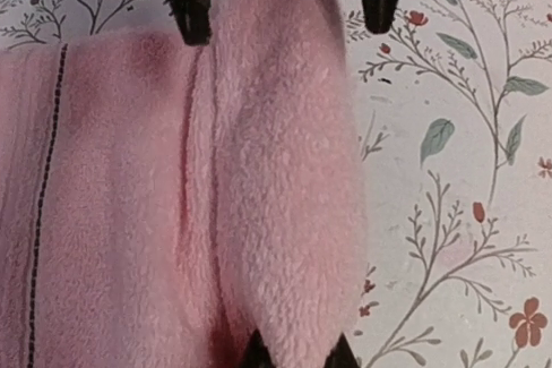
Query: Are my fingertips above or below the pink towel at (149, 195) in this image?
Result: The fingertips appear below the pink towel at (149, 195) in the image.
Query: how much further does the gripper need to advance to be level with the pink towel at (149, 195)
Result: The pink towel at (149, 195) is 3.2 centimeters ahead.
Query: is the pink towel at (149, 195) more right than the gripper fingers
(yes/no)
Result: No
